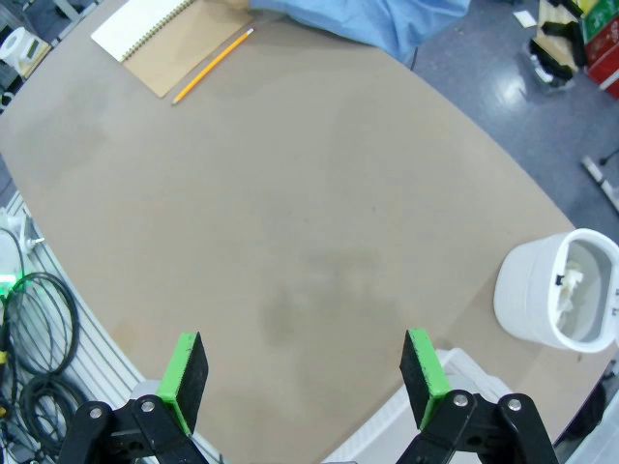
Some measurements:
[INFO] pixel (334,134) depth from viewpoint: 47.0 cm.
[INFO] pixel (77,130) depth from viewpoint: 50.0 cm.
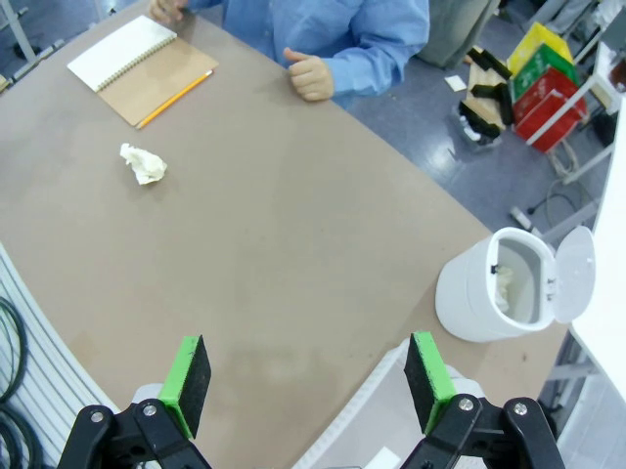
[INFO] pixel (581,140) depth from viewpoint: 210.1 cm.
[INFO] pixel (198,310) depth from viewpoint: 45.8 cm.
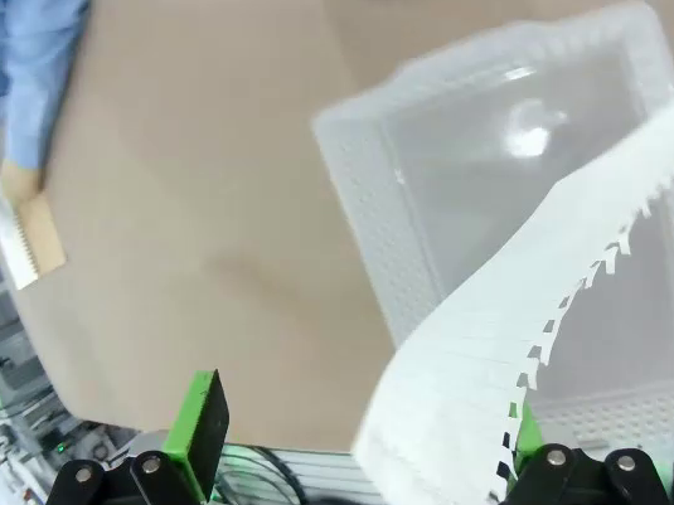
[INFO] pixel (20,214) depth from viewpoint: 67.3 cm.
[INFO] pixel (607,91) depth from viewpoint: 25.1 cm.
